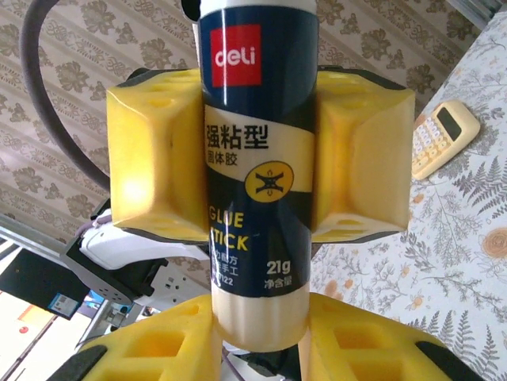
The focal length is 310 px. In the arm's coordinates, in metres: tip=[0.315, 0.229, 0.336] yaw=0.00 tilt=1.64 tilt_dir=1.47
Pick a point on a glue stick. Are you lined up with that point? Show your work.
Glue stick: at (257, 175)
Spot straight below the gripper: (259, 308)
Gap right in the image ≈ 0.039 m
Gap up in the image ≈ -0.019 m (measured in the arm's xy plane; from this camera angle, the point appears above the landing spot)
Image right, in the arm's axes = (cos(yaw), sin(yaw)) = (cos(0.00), sin(0.00)) = (1.000, 0.000)
Image up, in the arm's axes = (-sin(yaw), cos(yaw)) = (0.000, 1.000)
Move = gap right · image right + gap up · image up = 0.039 · (1.000, 0.000) + (-0.019) · (0.000, 1.000) = (0.039, -0.019) m
Goal = tip + move = (0.315, 0.229) + (0.039, -0.019) = (0.354, 0.210) m
Distance to move = √(0.039² + (-0.019)²) = 0.043 m
Lined up (within 0.02 m)? 0.043 ≥ 0.02, so no
